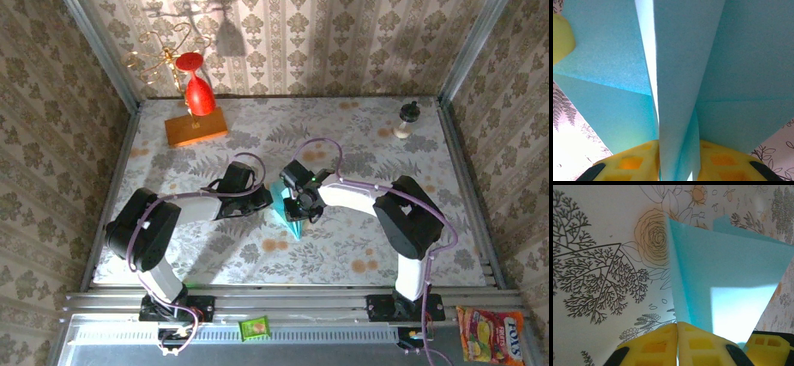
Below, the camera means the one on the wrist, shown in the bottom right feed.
**Where is the paper plane near column 726, row 260 vertically relative to where my hand is pointing, in the wrist camera image?**
Up: 31 millimetres.

**How far across, left or right, is the paper plane near column 726, row 260 from the jaws?**
Right: 40 millimetres.

**In gripper-forward terms, how far away is the paper plane near column 726, row 260 from the tips?**
Approx. 42 millimetres.

